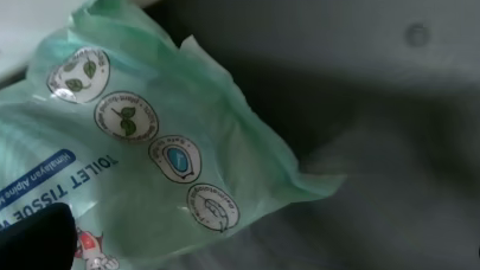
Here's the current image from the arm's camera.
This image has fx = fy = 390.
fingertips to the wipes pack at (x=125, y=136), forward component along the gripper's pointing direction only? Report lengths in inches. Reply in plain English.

In the gripper's forward direction, the gap from the tips to the wipes pack at (x=125, y=136) measures 0.5 inches.

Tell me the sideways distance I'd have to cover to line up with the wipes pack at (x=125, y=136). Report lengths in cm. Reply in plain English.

Seen from the wrist camera, the wipes pack at (x=125, y=136) is offset from the fingertips by 3.7 centimetres to the left.

